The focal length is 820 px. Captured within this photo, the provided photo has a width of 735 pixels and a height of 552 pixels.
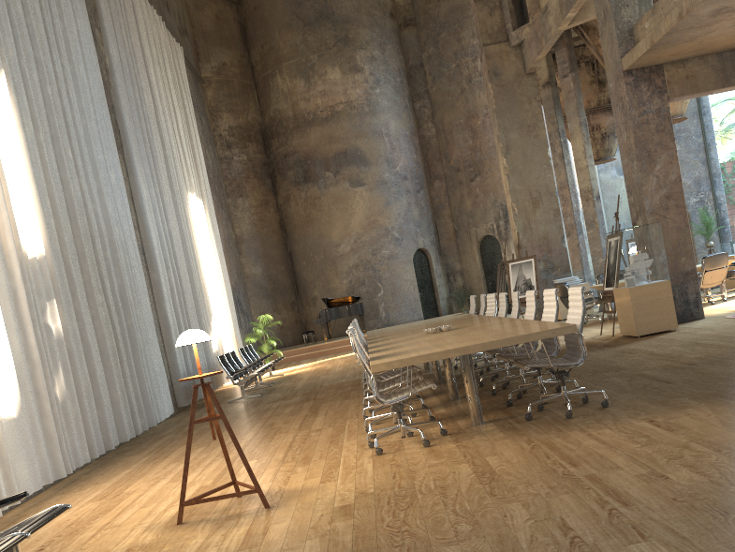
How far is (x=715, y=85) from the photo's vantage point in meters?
12.5

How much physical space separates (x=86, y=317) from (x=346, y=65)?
17610mm

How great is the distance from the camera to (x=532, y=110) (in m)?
19.5

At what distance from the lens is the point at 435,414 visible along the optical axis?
8.13 metres

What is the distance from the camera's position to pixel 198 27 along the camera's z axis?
26.4 m

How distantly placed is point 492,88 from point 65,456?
14061mm

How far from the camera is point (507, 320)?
28.1 ft

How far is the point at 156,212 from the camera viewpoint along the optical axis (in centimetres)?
1507

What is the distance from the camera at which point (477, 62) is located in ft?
86.4

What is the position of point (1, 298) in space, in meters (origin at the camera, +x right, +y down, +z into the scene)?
(-3.51, 0.22, 7.96)

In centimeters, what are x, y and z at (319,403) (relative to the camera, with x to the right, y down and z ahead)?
(-66, 175, 1124)

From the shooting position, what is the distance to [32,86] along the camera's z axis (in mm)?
10203

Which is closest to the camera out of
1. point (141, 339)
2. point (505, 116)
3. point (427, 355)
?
point (427, 355)

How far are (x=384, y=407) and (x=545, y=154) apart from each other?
12.5 m

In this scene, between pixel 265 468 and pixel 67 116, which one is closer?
pixel 265 468

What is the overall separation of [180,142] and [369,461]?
46.7ft

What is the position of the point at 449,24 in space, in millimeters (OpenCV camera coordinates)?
(2588, -7799, 26735)

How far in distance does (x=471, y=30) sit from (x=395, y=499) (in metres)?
23.4

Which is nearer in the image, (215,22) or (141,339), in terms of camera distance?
(141,339)

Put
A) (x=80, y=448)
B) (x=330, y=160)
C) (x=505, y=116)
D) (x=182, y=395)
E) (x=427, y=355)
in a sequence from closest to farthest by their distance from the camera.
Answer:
1. (x=427, y=355)
2. (x=80, y=448)
3. (x=182, y=395)
4. (x=505, y=116)
5. (x=330, y=160)

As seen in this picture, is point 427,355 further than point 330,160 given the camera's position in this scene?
No

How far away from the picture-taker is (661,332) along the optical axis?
38.5 feet

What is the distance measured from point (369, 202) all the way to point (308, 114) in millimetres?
3296
